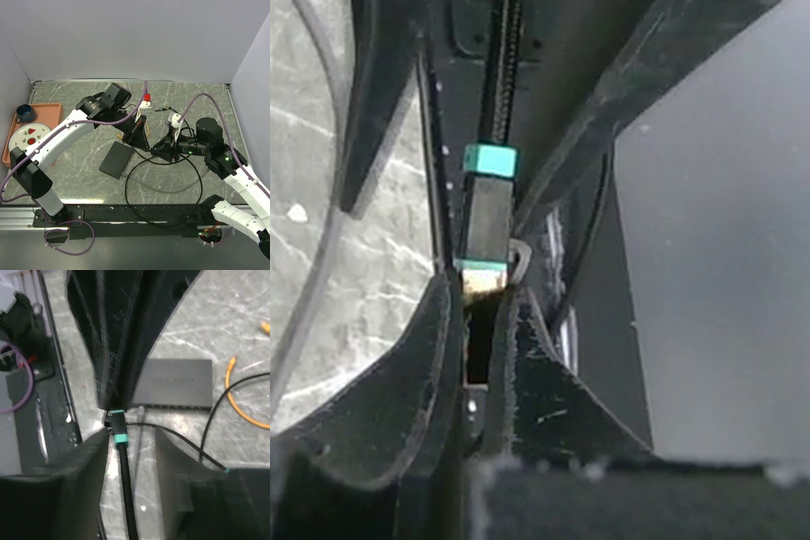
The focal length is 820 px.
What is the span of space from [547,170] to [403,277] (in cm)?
29.9

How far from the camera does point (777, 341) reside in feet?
1.86

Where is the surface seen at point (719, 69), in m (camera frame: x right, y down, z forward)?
(0.128, -0.144, 0.575)

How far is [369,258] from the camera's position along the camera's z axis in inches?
16.85

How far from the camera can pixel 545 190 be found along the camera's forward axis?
0.493 feet

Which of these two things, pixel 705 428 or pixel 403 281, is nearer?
pixel 403 281

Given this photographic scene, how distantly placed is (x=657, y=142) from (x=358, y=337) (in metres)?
0.24

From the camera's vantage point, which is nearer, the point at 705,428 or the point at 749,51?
the point at 705,428

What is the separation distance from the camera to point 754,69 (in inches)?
23.38

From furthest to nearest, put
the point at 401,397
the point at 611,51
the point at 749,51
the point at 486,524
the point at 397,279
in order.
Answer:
1. the point at 749,51
2. the point at 397,279
3. the point at 611,51
4. the point at 401,397
5. the point at 486,524

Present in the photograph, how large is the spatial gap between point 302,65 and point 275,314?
0.432ft

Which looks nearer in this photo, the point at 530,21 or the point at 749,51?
the point at 530,21

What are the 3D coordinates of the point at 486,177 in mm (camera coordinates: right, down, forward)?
(-9, -16, 142)

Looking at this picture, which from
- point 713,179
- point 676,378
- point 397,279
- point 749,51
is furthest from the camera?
point 749,51

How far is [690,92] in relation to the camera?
55.7 centimetres

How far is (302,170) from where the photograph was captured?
0.41 meters

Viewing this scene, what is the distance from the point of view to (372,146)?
0.456 feet

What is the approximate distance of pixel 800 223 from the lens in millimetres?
596

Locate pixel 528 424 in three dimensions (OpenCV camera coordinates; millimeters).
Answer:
(-1, 16, 86)

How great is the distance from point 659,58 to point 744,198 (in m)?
0.46

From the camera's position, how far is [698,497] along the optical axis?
0.111ft

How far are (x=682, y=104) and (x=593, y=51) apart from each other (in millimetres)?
425

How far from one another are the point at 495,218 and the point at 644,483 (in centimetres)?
11.2
